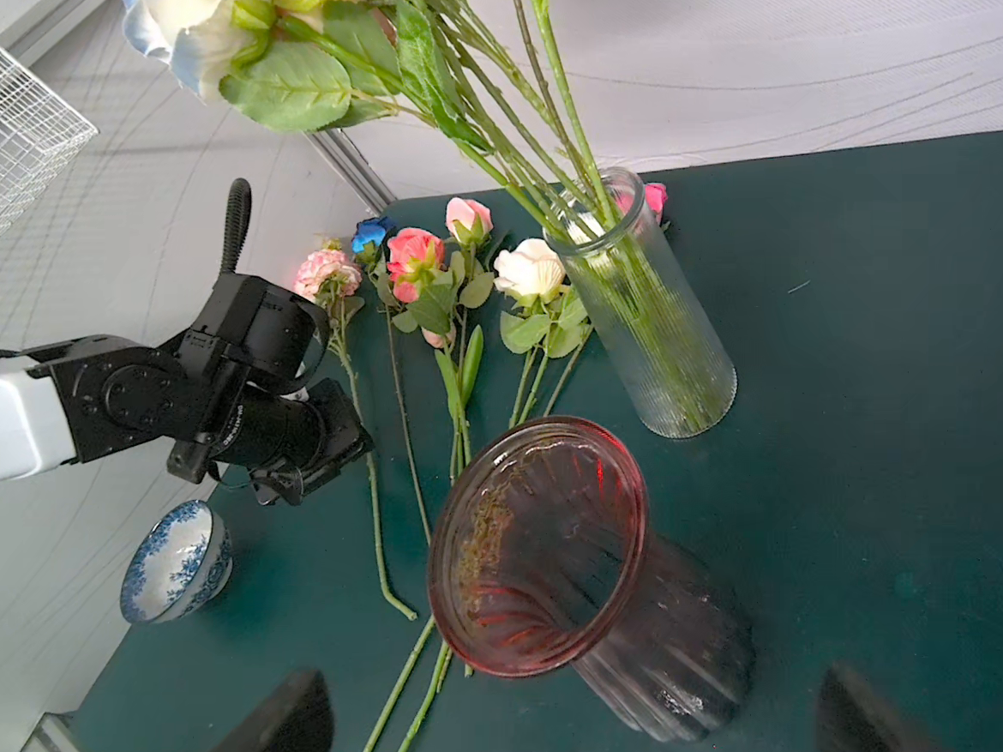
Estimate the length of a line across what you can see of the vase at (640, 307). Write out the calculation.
True size ≈ 7.3 cm
Endpoints: (596, 330), (688, 283)
Apparent size = √((688 − 596)² + (330 − 283)²) = 103 px
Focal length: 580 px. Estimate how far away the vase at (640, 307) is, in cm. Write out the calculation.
Depth = focal length × true size ÷ apparent size = 580 × 7.3 ÷ 103 = 41.1 cm
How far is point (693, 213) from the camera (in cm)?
62.0
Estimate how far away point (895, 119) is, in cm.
53.9
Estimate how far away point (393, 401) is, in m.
0.665
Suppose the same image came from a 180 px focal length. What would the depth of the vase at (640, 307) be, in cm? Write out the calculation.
Depth = focal length × true size ÷ apparent size = 180 × 7.3 ÷ 103 = 12.8 cm
